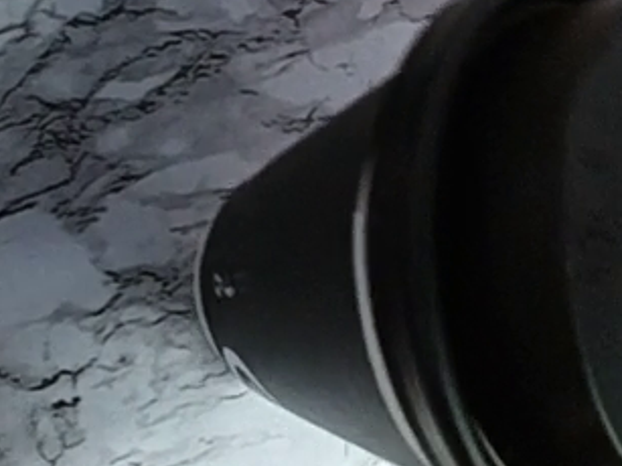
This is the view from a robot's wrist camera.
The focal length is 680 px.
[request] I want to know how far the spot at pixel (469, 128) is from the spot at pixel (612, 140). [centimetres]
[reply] about 1.8 cm
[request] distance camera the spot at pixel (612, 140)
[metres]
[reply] about 0.077 m
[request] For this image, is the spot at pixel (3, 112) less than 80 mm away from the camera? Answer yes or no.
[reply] no
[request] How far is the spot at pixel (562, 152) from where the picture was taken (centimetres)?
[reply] about 7.3 cm
